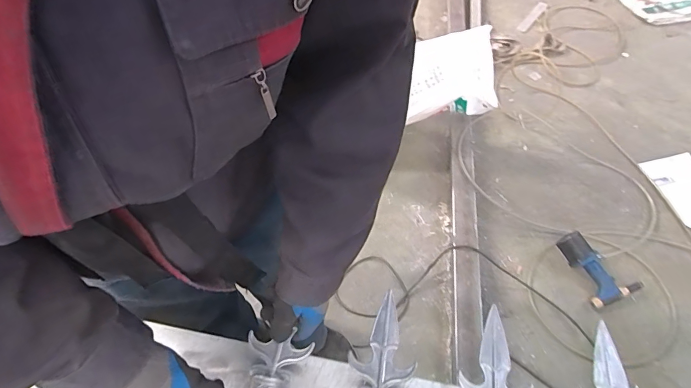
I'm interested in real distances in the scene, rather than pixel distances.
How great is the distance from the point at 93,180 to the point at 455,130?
143.0 cm

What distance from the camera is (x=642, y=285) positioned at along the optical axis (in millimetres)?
1128

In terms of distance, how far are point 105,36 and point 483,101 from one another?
118.6 cm

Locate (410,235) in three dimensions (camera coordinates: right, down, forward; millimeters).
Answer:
(223, 142, 1349)

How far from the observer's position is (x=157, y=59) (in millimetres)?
174

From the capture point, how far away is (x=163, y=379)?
0.37 metres

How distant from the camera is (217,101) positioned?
205 millimetres

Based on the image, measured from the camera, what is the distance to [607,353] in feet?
1.56

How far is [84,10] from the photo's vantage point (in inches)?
5.85

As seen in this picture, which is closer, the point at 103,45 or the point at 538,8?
the point at 103,45

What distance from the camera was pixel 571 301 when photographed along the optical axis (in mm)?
1161

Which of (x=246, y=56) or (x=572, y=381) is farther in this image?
(x=572, y=381)

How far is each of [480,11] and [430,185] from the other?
3.351 ft

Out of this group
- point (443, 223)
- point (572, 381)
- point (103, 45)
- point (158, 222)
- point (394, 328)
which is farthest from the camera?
point (443, 223)

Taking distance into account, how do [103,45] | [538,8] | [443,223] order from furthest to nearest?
[538,8] > [443,223] > [103,45]

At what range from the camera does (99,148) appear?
0.18m

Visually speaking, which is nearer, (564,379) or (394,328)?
(394,328)

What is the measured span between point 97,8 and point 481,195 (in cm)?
130.7

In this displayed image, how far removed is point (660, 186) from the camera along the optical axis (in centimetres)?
132.2

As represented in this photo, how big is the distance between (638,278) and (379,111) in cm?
120.3

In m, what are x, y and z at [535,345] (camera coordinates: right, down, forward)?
(0.541, 0.429, 1.118)

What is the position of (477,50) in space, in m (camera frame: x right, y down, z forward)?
(0.428, -0.465, 1.276)

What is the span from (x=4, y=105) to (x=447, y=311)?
3.911 feet
